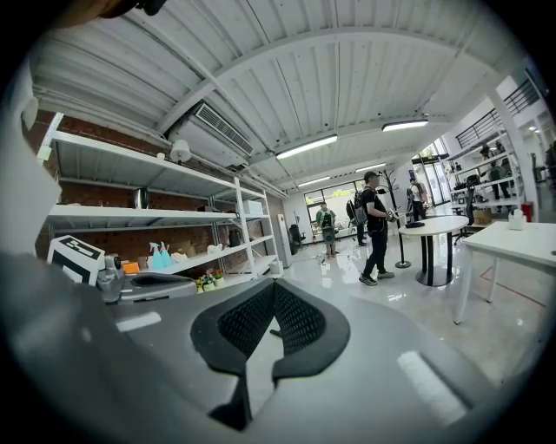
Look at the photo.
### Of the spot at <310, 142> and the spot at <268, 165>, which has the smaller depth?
The spot at <310, 142>.

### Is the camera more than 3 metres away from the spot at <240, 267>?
No.

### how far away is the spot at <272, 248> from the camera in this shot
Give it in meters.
3.58 metres.

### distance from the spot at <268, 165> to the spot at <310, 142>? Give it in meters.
1.65 metres.

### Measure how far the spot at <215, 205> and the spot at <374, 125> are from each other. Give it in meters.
3.53 metres.

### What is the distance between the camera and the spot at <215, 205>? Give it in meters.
2.16 metres.

